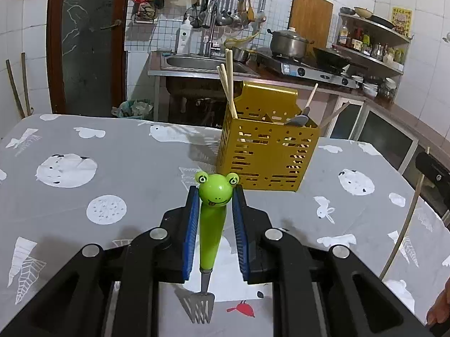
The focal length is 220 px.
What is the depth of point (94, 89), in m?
1.469
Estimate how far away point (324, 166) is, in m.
0.462
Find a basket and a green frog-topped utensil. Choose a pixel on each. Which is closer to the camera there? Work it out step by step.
Basket: pixel (269, 154), depth ≈ 34.2 cm
Green frog-topped utensil: pixel (215, 188), depth ≈ 11.0 cm
Depths: 11.0 < 34.2
Closer to the camera: green frog-topped utensil
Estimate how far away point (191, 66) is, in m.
1.159
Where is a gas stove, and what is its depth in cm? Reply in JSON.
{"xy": [283, 65], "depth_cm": 118.2}
